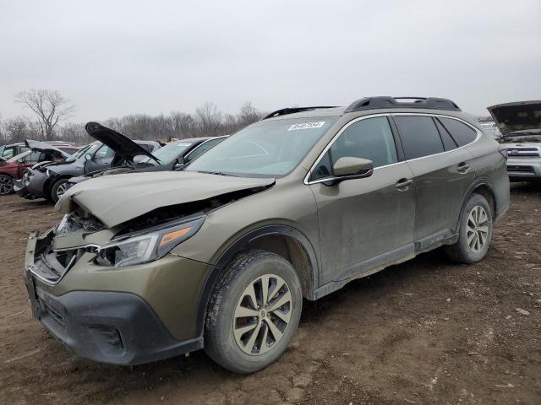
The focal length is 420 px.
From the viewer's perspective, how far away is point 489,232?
15.6 ft

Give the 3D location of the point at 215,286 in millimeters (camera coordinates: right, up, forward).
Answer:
(-327, -504, 2496)

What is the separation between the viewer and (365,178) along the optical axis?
132 inches

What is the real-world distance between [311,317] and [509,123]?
9197mm

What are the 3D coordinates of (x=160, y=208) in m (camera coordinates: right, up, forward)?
(-0.65, -0.04, 2.47)

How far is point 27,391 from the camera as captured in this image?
2648 millimetres

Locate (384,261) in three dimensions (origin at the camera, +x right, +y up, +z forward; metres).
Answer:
(0.95, -0.49, 3.49)

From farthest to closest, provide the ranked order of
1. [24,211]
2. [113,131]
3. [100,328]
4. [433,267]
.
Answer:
[24,211], [113,131], [433,267], [100,328]

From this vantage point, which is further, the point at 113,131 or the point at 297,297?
the point at 113,131

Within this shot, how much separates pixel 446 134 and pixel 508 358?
2365 mm

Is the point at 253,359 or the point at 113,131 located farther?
the point at 113,131

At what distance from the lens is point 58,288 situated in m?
2.40

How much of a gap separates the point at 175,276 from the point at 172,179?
1.02 meters

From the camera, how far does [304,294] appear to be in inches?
122

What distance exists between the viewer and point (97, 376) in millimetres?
2781

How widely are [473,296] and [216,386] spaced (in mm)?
2542

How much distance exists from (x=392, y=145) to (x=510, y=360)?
191 centimetres

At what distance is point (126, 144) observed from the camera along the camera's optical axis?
6.79 metres

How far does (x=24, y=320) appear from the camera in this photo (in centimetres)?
372

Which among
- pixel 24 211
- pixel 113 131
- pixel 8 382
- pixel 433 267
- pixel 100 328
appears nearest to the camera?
pixel 100 328

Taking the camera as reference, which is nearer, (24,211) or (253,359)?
(253,359)

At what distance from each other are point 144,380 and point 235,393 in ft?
2.11

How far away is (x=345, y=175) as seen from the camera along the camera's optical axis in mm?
3012
